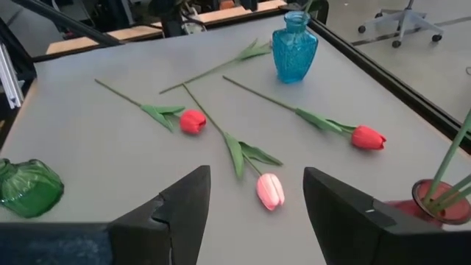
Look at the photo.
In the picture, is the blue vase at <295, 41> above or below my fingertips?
Above
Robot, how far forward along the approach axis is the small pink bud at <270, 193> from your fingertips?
~16.0 centimeters
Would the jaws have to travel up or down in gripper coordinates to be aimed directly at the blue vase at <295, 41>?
Up
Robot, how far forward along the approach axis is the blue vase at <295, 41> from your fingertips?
~35.6 centimeters
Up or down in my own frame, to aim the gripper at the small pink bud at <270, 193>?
Down
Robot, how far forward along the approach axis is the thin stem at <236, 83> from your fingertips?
~41.0 centimeters
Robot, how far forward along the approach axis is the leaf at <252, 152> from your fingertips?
~24.0 centimeters
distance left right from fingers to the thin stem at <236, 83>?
Left 1.2 centimeters
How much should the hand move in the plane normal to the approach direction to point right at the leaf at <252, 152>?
Right 1.4 centimeters; down 10.0 centimeters
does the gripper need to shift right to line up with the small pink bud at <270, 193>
Yes
